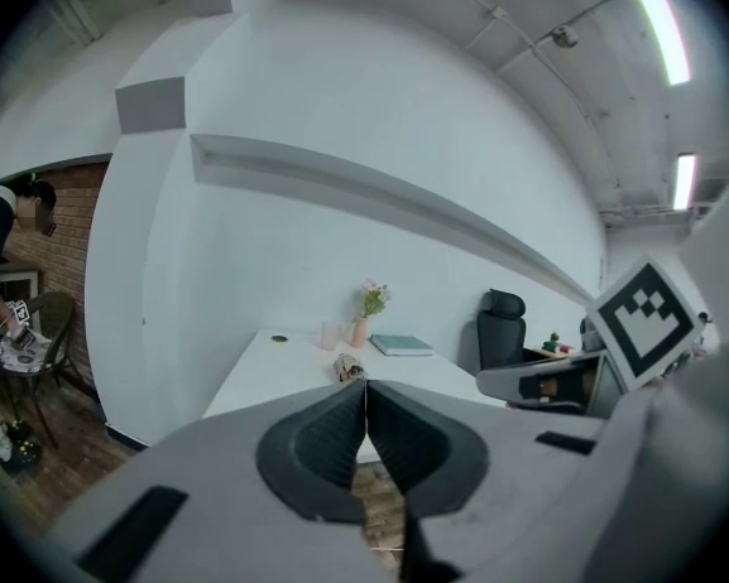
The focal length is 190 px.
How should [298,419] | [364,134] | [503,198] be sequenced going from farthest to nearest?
[503,198]
[364,134]
[298,419]

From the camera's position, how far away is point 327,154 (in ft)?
2.003

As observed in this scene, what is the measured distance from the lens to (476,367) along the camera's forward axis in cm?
120.0

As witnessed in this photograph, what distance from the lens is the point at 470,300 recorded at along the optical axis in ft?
3.603

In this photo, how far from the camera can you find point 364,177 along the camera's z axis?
744 millimetres

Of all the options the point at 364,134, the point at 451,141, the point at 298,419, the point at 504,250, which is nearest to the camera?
the point at 298,419

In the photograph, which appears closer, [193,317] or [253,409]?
[253,409]

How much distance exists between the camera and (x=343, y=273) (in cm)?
84.3

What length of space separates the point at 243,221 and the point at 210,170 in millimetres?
302

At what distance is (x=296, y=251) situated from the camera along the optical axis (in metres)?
0.772

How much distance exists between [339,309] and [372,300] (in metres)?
0.170

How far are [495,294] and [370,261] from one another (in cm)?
83.2

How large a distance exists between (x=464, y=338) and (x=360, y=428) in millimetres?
1223

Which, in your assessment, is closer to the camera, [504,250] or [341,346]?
[341,346]

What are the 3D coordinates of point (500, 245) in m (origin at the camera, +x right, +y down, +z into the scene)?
(0.952, -0.314, 1.145)

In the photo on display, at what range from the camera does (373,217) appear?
85.4 cm

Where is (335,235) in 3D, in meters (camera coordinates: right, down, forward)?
(-0.128, -0.249, 0.813)

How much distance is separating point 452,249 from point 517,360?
0.902 metres

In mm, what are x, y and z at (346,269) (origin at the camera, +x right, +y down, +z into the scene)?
(-79, -99, 847)

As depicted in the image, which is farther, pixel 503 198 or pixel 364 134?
pixel 503 198

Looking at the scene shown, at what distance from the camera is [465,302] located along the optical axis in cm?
108.5

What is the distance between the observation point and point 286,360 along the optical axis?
544mm

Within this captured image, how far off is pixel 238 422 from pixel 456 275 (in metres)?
1.151
